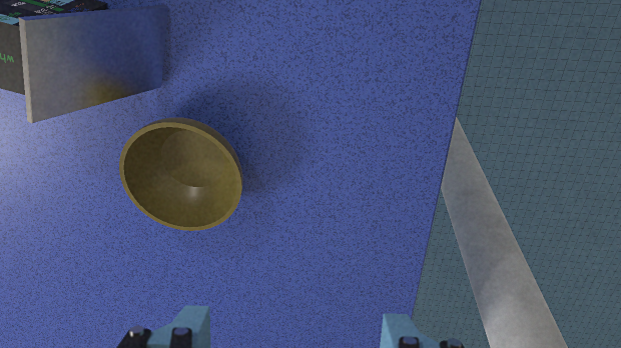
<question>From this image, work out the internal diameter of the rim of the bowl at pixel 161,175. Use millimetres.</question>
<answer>99 mm</answer>
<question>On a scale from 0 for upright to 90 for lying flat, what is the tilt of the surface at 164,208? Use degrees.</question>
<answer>17 deg</answer>
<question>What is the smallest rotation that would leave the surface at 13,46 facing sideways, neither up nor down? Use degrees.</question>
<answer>90 deg</answer>
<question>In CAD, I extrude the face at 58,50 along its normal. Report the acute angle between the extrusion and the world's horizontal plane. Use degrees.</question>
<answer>24 deg</answer>
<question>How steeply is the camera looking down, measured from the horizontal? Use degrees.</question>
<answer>61 deg</answer>
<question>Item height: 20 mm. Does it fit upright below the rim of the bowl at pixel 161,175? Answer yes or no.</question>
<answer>Yes</answer>
